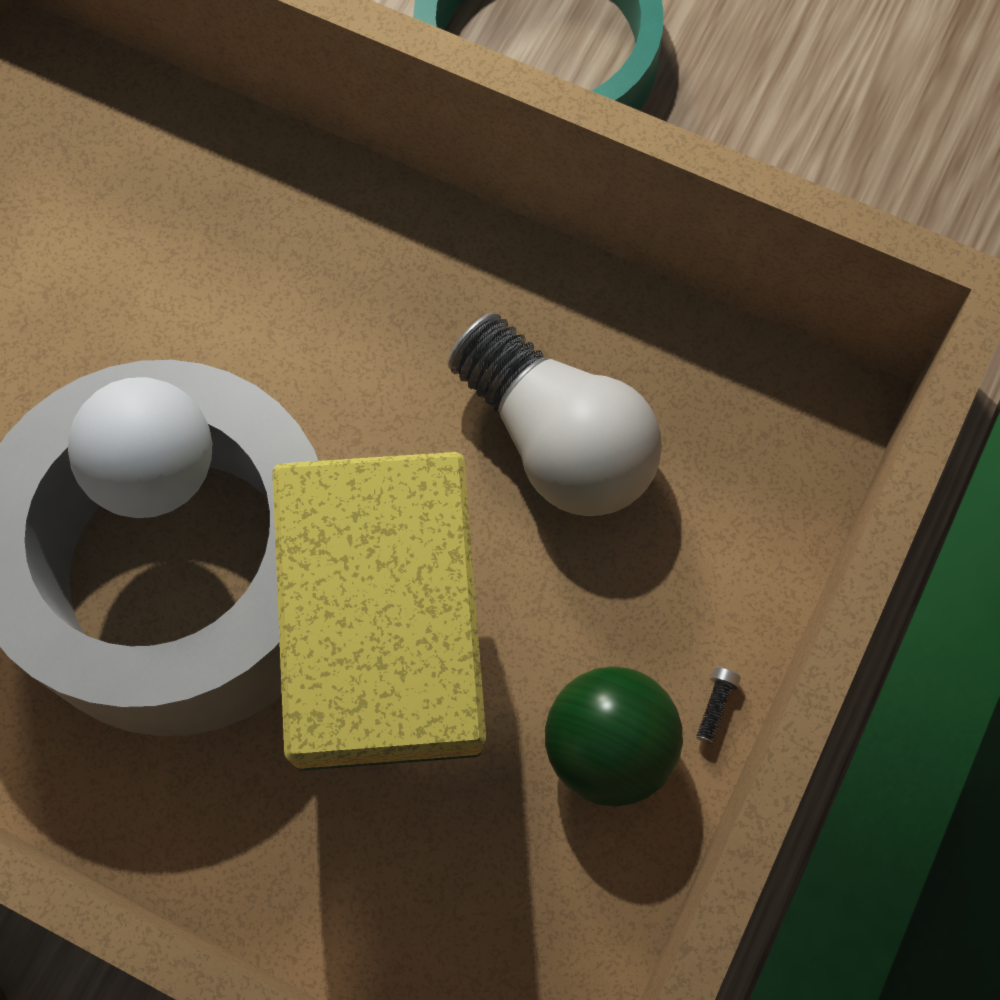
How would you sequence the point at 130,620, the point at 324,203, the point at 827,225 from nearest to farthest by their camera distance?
the point at 827,225 → the point at 130,620 → the point at 324,203

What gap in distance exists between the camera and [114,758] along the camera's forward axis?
0.49m

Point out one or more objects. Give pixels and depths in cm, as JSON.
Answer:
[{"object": "sponge", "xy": [377, 612], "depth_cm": 42.3}, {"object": "ball", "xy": [140, 447], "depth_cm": 43.7}]

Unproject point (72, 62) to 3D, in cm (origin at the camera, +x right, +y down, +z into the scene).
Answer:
(-16.4, -16.8, 57.6)

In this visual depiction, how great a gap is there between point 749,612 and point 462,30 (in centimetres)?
25.4

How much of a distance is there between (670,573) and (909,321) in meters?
0.11

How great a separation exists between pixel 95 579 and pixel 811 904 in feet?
3.40

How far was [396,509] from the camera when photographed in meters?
0.43

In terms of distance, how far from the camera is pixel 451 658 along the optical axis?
420mm

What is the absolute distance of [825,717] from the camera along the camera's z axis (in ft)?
1.36

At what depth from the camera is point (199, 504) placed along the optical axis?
1.693 feet

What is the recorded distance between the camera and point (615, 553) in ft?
1.67

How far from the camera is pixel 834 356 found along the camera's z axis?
53.0 cm

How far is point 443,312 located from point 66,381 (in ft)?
0.45

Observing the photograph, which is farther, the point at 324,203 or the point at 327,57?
the point at 324,203

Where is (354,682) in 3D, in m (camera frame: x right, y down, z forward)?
(-0.041, 0.051, 0.417)

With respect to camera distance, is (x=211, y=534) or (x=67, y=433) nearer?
(x=67, y=433)

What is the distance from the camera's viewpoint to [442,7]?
22.39 inches
